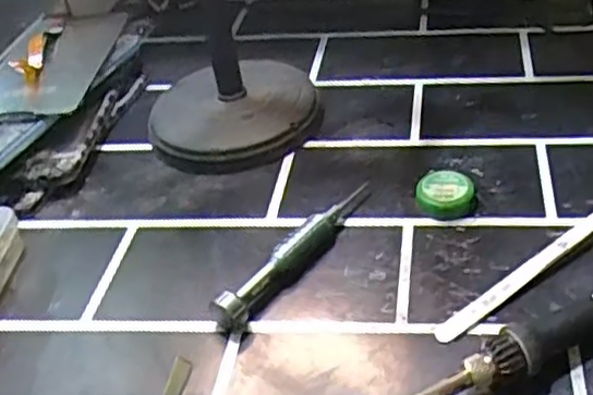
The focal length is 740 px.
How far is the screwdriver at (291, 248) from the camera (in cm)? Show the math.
Edge pixels: (217, 324), (367, 182)
Real size across the view ≈ 10.4 cm
Apparent size = √((367 − 217)² + (324 − 182)²) = 207 px
Depth = focal length × real size / apparent size = 740 × 10.4 / 207 = 37.2 cm
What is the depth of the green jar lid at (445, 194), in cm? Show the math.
Edge pixels: (414, 194), (476, 194)
Real size across the view ≈ 3.3 cm
Apparent size = 476 − 414 = 62 px
Depth = focal length × real size / apparent size = 740 × 3.3 / 62 = 39.4 cm
